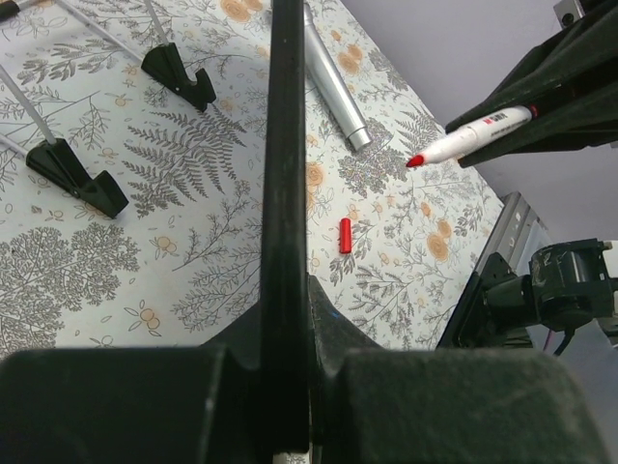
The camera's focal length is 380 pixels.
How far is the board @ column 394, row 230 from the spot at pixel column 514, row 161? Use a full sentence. In the real scene, the board @ column 394, row 230 and the spot at pixel column 514, row 161 are separated by 35.7 centimetres, point to point.
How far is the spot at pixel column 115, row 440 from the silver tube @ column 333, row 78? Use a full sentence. In the real scene, the spot at pixel column 115, row 440 and the silver tube @ column 333, row 78 are separated by 50.2 centimetres, point to point.
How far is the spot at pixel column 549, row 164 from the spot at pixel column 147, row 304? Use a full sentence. In the real scene, the spot at pixel column 549, row 164 and the spot at pixel column 147, row 304 are separated by 67.5 centimetres, point to point.
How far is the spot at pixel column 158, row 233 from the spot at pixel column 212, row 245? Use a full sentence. In the real scene, the spot at pixel column 158, row 233 and the spot at pixel column 212, row 245 are separated by 4.6 centimetres, point to point.
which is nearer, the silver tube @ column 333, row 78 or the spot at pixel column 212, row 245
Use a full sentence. Depth-wise, of the silver tube @ column 333, row 78 and the spot at pixel column 212, row 245, the nearer is the spot at pixel column 212, row 245.
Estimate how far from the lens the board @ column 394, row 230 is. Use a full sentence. The scene depth at the board @ column 394, row 230 is 47.3 centimetres.
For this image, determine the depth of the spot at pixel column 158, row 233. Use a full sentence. In camera coordinates, the spot at pixel column 158, row 233 has a depth of 31.1 centimetres.
